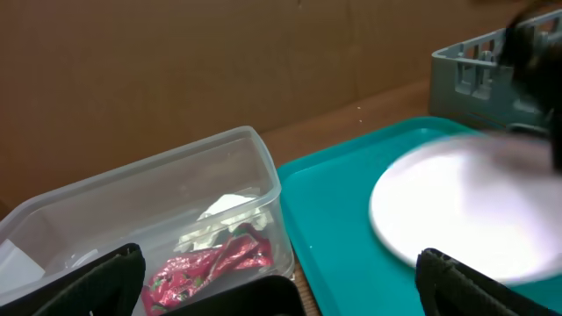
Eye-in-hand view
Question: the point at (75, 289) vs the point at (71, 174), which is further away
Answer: the point at (71, 174)

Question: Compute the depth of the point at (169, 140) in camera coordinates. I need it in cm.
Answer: 59.0 cm

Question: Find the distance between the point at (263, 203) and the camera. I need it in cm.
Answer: 24.1 cm

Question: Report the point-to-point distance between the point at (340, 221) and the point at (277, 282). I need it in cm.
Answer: 12.6 cm

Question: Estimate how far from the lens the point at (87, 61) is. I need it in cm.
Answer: 49.4 cm

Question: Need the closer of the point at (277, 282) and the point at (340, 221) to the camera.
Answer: the point at (277, 282)

